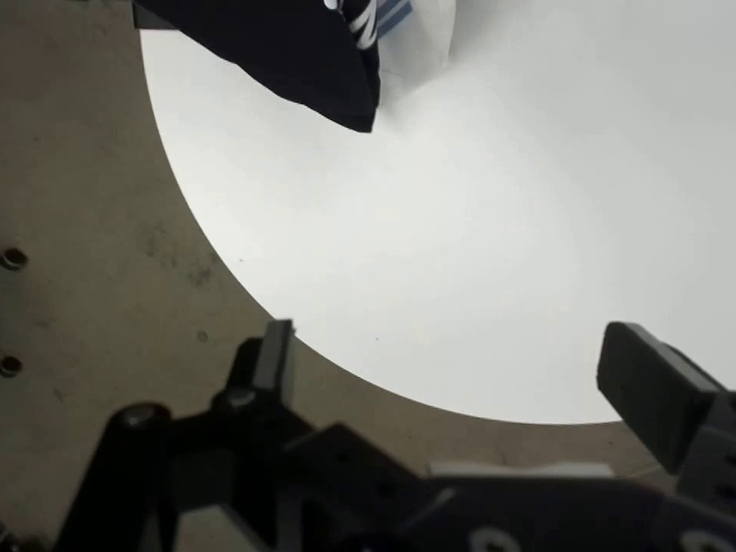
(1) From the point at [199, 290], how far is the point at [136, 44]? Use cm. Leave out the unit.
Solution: 67.3
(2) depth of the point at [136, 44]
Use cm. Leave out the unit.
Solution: 137.4
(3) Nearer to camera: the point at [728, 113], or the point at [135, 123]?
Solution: point at [728, 113]
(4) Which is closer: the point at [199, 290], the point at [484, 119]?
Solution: point at [484, 119]
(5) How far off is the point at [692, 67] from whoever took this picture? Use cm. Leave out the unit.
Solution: 57.4
